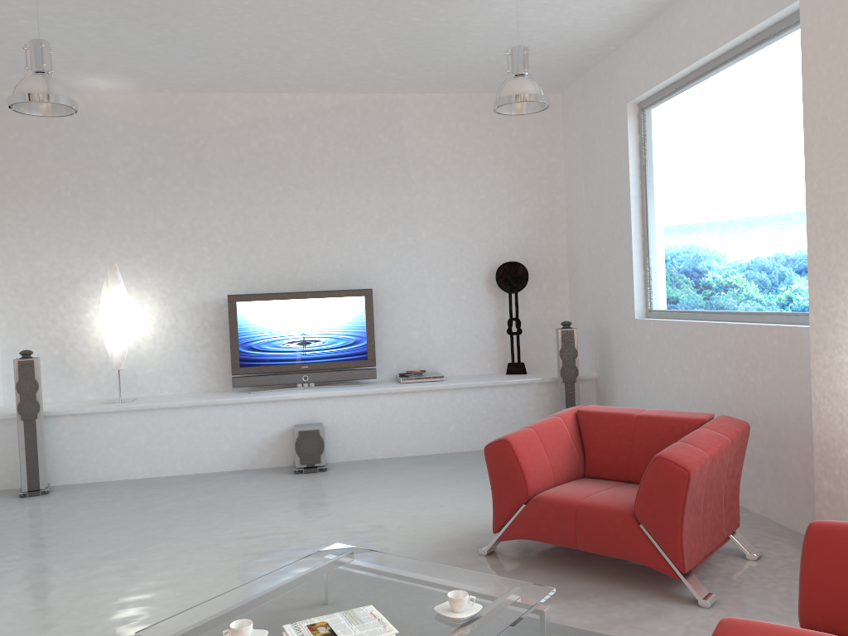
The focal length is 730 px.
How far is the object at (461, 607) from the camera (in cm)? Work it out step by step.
Edge pixels: (434, 607), (482, 607)
Physical size ≈ 17.9 cm
Size in the image = 482 - 434 = 48 px
Depth = focal length * physical size / size in the image = 730 * 17.9 / 48 = 272.2 cm
